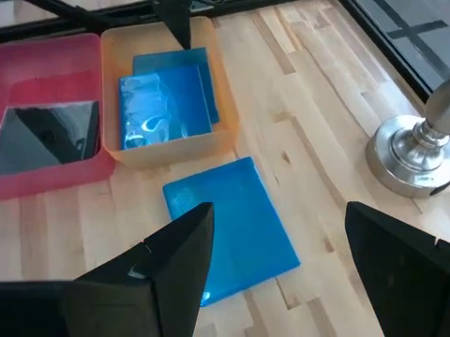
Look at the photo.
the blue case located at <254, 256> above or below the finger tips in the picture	below
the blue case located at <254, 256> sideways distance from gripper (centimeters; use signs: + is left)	+1.5
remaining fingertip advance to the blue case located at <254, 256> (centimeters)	23.1
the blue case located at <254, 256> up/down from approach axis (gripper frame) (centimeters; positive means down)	+18.9
